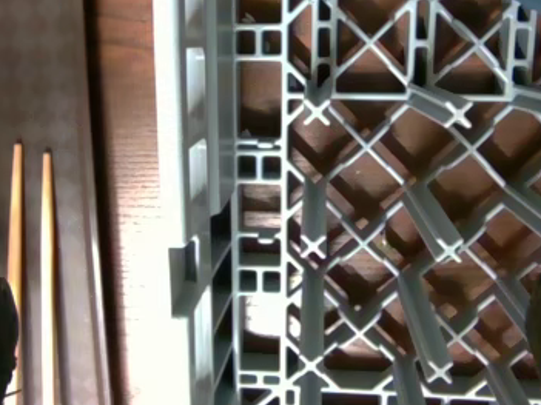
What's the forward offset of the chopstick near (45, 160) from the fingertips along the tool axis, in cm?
Approx. 19.1 cm.
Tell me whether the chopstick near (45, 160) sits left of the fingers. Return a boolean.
True
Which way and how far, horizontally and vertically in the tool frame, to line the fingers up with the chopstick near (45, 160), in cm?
Left by 13.8 cm, then down by 6.6 cm.
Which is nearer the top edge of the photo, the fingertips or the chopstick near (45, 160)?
The chopstick near (45, 160).
